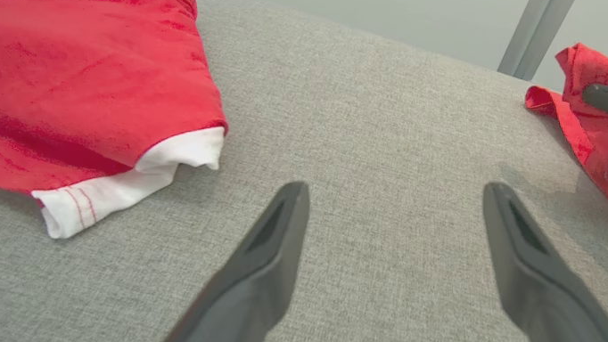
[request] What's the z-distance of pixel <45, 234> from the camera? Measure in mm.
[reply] About 205 millimeters.
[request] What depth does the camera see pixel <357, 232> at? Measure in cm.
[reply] About 22.2 centimeters.
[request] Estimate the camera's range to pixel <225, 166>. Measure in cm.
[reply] About 24.6 centimeters.
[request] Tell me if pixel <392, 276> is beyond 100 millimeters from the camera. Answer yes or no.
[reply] Yes.
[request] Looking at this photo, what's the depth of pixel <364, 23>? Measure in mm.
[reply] About 743 millimeters.
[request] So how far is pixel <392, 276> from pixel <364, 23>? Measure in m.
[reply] About 0.621 meters.
